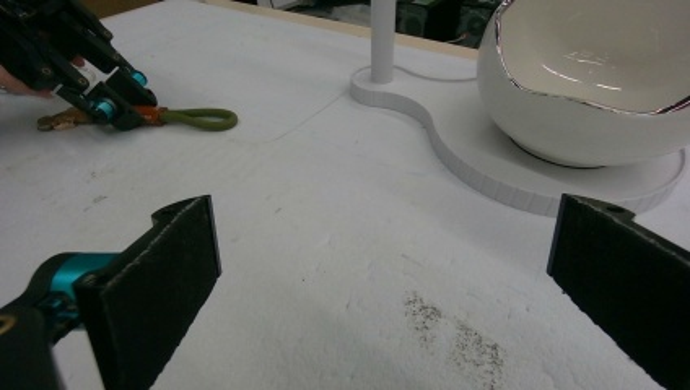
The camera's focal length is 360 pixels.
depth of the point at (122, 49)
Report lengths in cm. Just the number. 45.3
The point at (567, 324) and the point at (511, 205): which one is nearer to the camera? point at (567, 324)
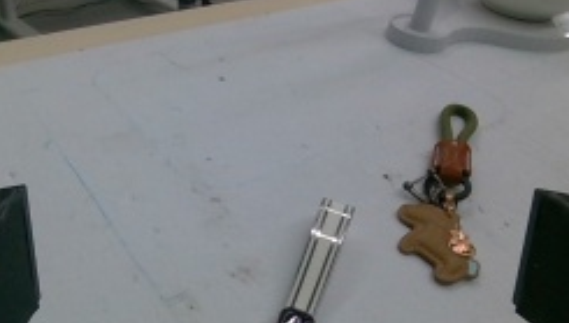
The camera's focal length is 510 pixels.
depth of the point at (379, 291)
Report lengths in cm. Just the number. 25.9
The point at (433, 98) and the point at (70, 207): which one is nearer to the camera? point at (70, 207)
